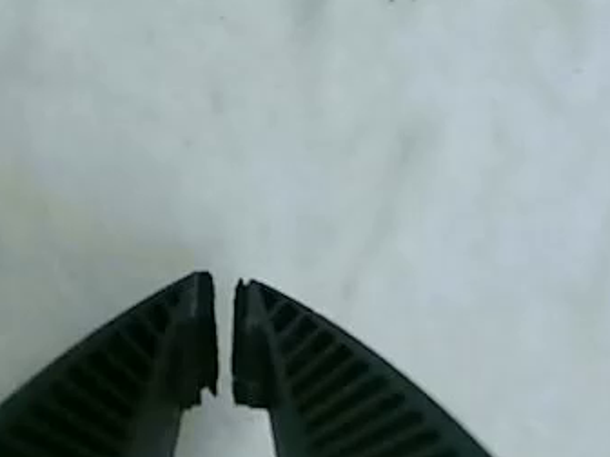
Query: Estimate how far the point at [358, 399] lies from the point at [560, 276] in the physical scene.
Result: ~8.3 cm.
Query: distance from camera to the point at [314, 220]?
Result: ~15.8 cm.
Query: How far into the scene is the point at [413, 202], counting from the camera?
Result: ~16.6 cm.
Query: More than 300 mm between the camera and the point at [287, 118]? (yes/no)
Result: No.
